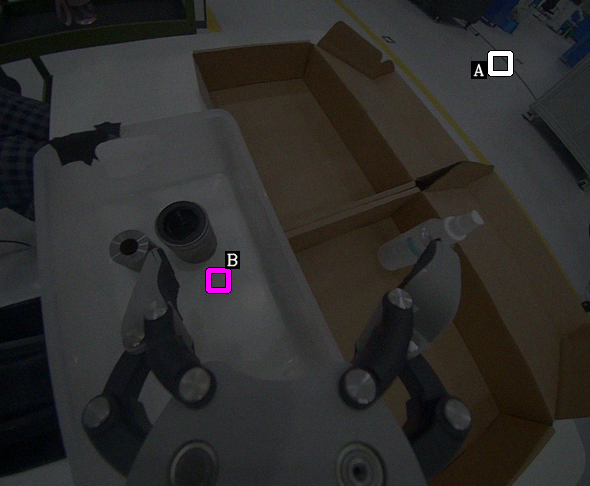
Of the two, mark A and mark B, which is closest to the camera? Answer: mark B
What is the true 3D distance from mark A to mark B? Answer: 4388 millimetres
